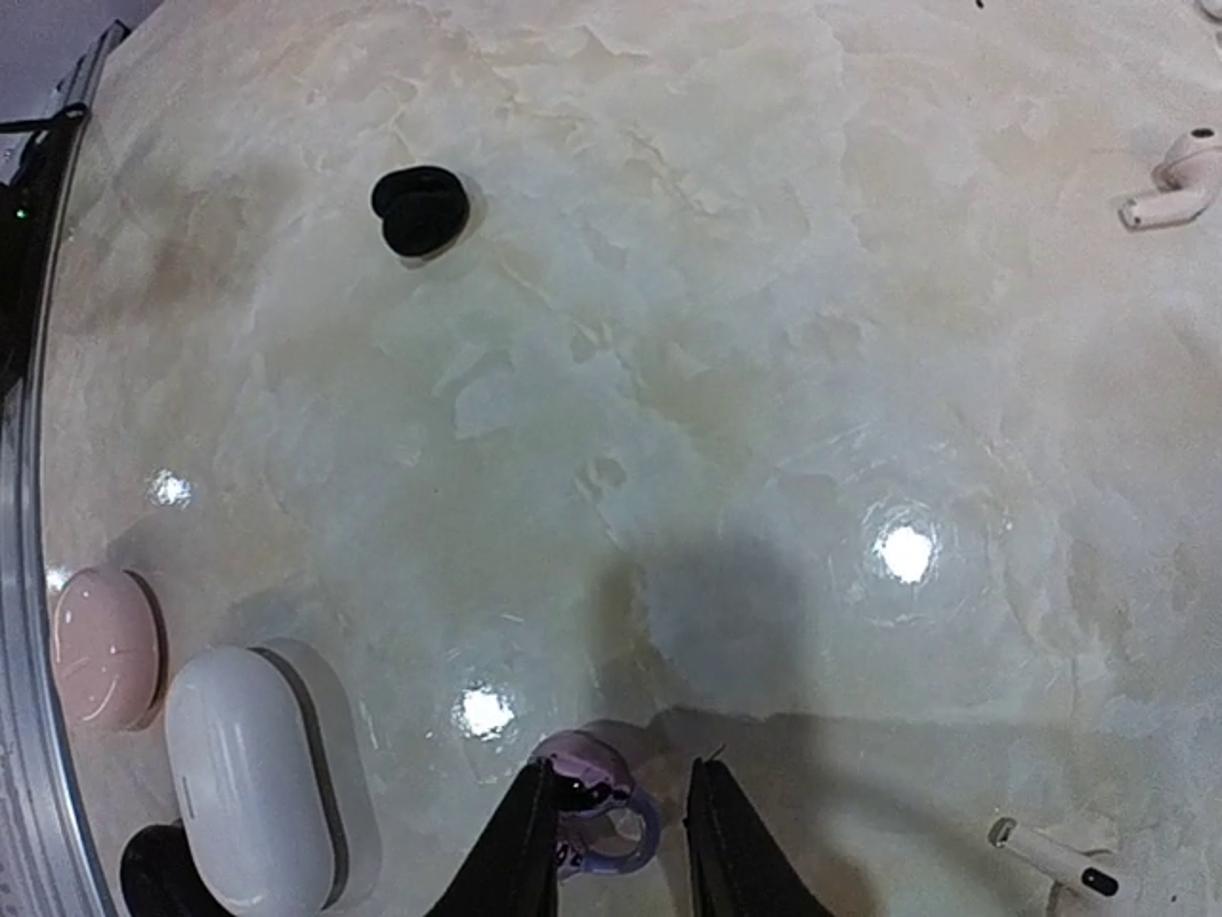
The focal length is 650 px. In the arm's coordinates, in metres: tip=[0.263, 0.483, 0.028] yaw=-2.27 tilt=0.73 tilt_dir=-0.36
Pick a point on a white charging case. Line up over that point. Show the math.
White charging case: at (260, 841)
Spot straight below the gripper: (639, 776)
Offset right in the picture ≈ -0.077 m
Offset up in the picture ≈ -0.022 m
Picture right, in the arm's axes = (cos(yaw), sin(yaw)) = (cos(-2.27), sin(-2.27)) = (-0.644, -0.765)
Picture up, in the arm's axes = (-sin(yaw), cos(yaw)) = (0.765, -0.644)
Move = offset right × picture right + offset up × picture up = -0.077 × (-0.644, -0.765) + (-0.022) × (0.765, -0.644) = (0.033, 0.073) m
Goal = tip + move = (0.263, 0.483) + (0.033, 0.073) = (0.296, 0.556) m
Distance to move = √(0.033² + 0.073²) = 0.080 m
Lined up to begin with (within 0.02 m)? 0.080 ≥ 0.02, so no
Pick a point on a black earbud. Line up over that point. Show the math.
Black earbud: at (422, 201)
Spot straight below the gripper: (639, 776)
Offset right in the picture ≈ -0.046 m
Offset up in the picture ≈ 0.122 m
Picture right, in the arm's axes = (cos(yaw), sin(yaw)) = (cos(-2.27), sin(-2.27)) = (-0.644, -0.765)
Picture up, in the arm's axes = (-sin(yaw), cos(yaw)) = (0.765, -0.644)
Move = offset right × picture right + offset up × picture up = -0.046 × (-0.644, -0.765) + 0.122 × (0.765, -0.644) = (0.123, -0.043) m
Goal = tip + move = (0.263, 0.483) + (0.123, -0.043) = (0.386, 0.440) m
Distance to move = √(0.123² + (-0.043)²) = 0.130 m
Lined up to begin with (within 0.02 m)? 0.130 ≥ 0.02, so no
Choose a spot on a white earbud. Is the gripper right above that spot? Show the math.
White earbud: at (1142, 214)
Spot straight below the gripper: (639, 776)
Offset right in the picture ≈ 0.113 m
Offset up in the picture ≈ 0.099 m
Picture right, in the arm's axes = (cos(yaw), sin(yaw)) = (cos(-2.27), sin(-2.27)) = (-0.644, -0.765)
Picture up, in the arm's axes = (-sin(yaw), cos(yaw)) = (0.765, -0.644)
Move = offset right × picture right + offset up × picture up = 0.113 × (-0.644, -0.765) + 0.099 × (0.765, -0.644) = (0.003, -0.150) m
Goal = tip + move = (0.263, 0.483) + (0.003, -0.150) = (0.266, 0.333) m
Distance to move = √(0.003² + (-0.150)²) = 0.150 m
Lined up (within 0.02 m)? 0.150 ≥ 0.02, so no
